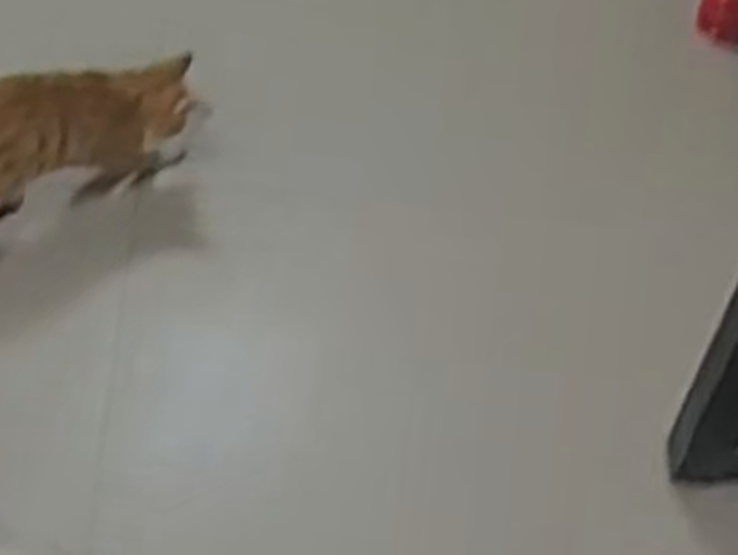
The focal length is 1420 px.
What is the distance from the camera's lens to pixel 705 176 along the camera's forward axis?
1.557m

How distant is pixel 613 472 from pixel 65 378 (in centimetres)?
60.3

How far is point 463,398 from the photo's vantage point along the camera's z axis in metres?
1.503

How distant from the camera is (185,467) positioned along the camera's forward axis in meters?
1.524

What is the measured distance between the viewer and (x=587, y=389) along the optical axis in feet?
4.917

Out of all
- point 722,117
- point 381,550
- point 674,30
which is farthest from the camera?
point 674,30

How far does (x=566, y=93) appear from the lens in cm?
166.2

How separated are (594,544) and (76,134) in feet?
2.297

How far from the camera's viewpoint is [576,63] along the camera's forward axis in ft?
5.565

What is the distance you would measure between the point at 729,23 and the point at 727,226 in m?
0.450

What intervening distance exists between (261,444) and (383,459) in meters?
0.137

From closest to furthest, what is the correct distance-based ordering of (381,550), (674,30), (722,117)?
(381,550) → (722,117) → (674,30)

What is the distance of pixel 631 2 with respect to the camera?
1.959 meters

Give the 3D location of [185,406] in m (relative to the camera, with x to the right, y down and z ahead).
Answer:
(-0.200, 0.140, 1.550)

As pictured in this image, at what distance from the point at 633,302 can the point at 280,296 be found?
15.10 inches

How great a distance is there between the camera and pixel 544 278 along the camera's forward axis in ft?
5.011

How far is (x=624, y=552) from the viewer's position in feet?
4.929

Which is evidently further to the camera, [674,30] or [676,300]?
[674,30]

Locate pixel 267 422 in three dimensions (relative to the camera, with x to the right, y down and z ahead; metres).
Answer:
(-0.110, 0.156, 1.533)

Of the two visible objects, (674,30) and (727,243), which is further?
(674,30)

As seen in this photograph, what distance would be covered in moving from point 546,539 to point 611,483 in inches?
3.49

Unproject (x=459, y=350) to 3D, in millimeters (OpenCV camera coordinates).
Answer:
(95, 77, 1513)
